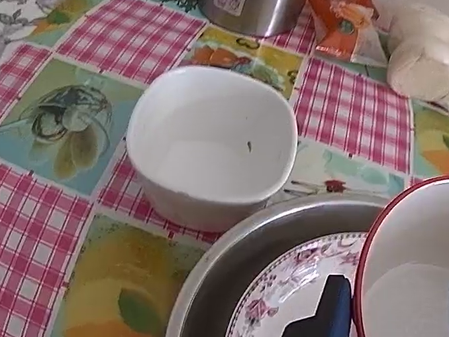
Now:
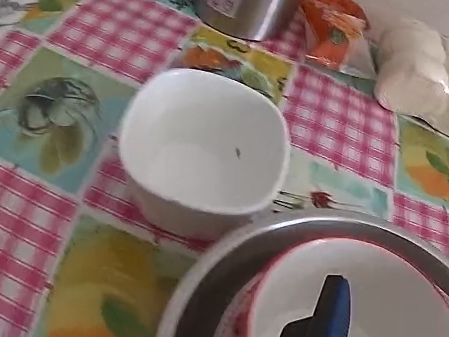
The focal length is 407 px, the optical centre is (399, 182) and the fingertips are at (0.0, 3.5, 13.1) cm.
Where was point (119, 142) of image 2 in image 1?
[127, 142]
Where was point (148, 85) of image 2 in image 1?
[153, 84]
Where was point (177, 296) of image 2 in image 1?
[186, 285]
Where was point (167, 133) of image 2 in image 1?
[176, 129]
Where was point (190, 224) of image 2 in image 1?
[203, 216]
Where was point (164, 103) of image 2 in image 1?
[170, 101]
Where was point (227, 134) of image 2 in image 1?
[236, 127]
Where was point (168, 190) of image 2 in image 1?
[179, 185]
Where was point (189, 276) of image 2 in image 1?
[197, 266]
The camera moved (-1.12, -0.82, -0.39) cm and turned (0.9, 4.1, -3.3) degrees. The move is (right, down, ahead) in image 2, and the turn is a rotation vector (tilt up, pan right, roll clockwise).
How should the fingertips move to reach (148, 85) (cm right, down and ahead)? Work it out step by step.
Match in image 1: (153, 84)
Lens distortion: too large to triangulate
Depth: about 22.1 cm
Right of the camera: about -16.3 cm
Down from the camera: about -6.3 cm
Offset = (right, down, depth) - fingertips = (-16.3, -6.3, 22.1) - (0.0, 3.5, 13.1) = (-16.3, -9.8, 9.0) cm
Would closing now pinch that exact spot? no
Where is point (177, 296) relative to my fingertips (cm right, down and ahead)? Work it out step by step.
Match in image 1: (186, 285)
Lens distortion: too large to triangulate
Depth: about 17.1 cm
Right of the camera: about -10.8 cm
Down from the camera: about 5.5 cm
Offset = (right, down, depth) - fingertips = (-10.8, 5.5, 17.1) - (0.0, 3.5, 13.1) = (-10.8, 2.0, 4.0) cm
Would closing now pinch that exact spot? no
